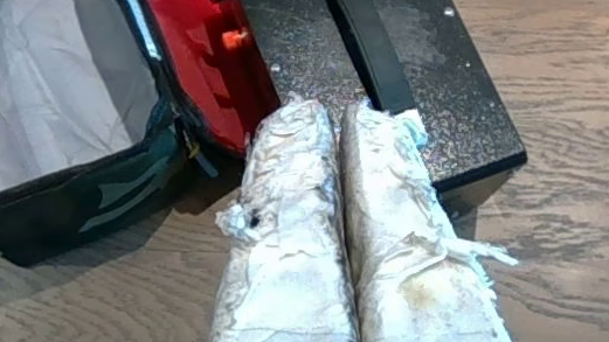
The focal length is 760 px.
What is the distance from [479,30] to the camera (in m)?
0.78

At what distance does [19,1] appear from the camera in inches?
29.75

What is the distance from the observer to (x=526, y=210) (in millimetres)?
717

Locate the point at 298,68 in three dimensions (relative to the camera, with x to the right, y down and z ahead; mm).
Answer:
(-7, -81, 599)

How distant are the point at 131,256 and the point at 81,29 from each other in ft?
0.78

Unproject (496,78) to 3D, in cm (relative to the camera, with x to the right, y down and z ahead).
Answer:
(18.6, -9.1, 75.9)

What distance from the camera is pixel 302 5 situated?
615 millimetres

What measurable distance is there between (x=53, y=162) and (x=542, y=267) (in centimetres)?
46.4

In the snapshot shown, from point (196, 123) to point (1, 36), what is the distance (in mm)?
291

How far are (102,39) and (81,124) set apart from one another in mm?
90

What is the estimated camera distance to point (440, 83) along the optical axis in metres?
0.60

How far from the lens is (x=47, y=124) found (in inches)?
28.19

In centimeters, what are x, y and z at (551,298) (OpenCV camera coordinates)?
(21.9, 11.5, 69.4)

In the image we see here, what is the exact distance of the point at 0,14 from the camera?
0.75 metres

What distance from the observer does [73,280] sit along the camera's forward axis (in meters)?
0.68

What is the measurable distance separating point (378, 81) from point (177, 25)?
196 mm

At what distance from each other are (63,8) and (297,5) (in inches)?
11.00

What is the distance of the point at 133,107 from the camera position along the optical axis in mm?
717
